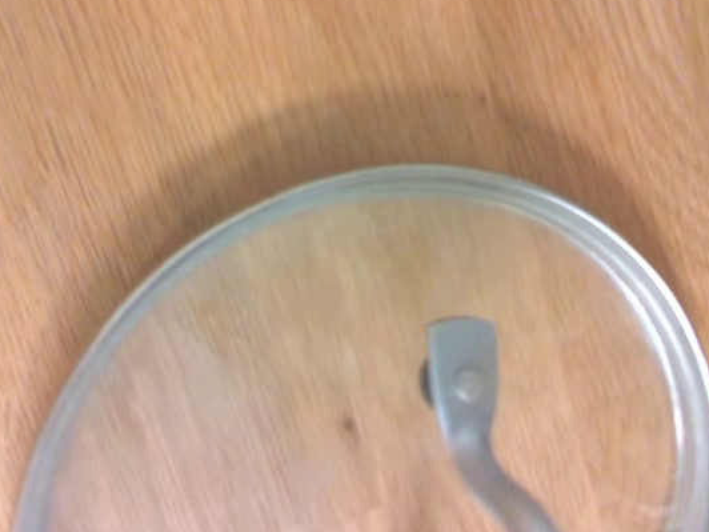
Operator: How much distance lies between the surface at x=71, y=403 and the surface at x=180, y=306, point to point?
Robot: ~2.7 centimetres
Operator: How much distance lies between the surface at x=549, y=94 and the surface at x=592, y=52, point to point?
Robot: ~1.4 centimetres
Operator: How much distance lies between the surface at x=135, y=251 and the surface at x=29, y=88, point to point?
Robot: ~3.4 centimetres
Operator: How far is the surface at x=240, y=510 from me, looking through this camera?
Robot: ~16.6 centimetres
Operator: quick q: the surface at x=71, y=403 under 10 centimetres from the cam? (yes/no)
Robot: no
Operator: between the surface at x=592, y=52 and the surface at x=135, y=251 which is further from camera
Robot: the surface at x=592, y=52
